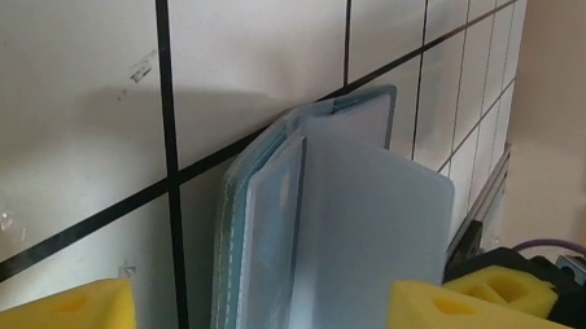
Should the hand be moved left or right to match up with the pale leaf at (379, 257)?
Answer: Right.
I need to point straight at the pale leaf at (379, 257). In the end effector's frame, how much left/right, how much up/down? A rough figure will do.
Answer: Right: 4cm, down: 3cm.
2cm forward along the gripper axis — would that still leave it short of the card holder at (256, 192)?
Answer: Yes.
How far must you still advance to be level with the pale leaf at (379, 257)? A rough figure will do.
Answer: 5cm.
